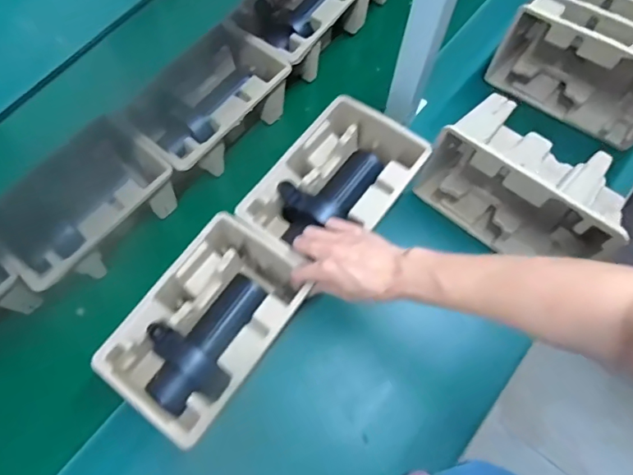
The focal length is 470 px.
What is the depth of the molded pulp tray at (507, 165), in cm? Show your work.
Endpoints: (437, 136), (628, 242)
True size ≈ 27.8 cm
Size in the image = √((628 - 437)² + (242 - 136)²) = 218 px
Distance from the camera = focal length · true size / size in the image = 470 · 27.8 / 218 = 59.9 cm
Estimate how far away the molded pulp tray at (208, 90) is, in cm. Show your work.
Endpoints: (161, 156), (269, 53)
True size ≈ 22.4 cm
Size in the image = √((269 - 161)² + (156 - 53)²) = 149 px
Distance from the camera = focal length · true size / size in the image = 470 · 22.4 / 149 = 70.7 cm
